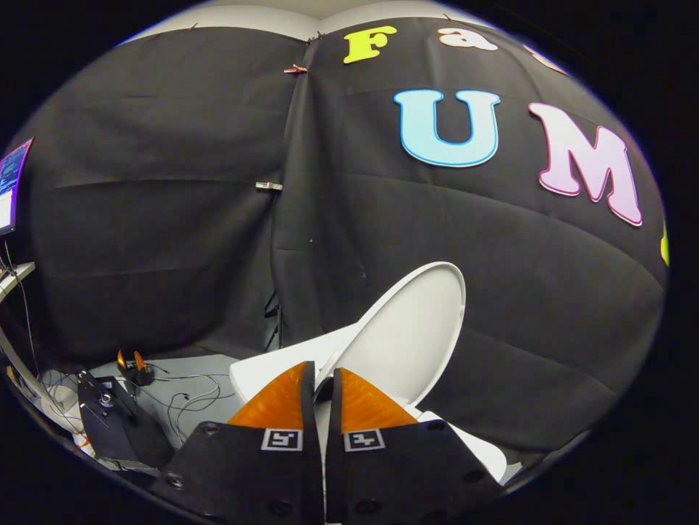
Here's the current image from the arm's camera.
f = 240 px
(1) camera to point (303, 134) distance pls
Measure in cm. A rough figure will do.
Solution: around 93 cm
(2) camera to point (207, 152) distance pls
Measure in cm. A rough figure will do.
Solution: around 68 cm
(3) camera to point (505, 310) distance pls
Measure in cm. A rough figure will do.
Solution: around 53 cm
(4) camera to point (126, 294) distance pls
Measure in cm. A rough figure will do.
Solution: around 60 cm
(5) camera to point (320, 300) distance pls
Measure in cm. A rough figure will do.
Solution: around 107 cm
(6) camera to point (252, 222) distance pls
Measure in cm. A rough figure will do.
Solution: around 93 cm
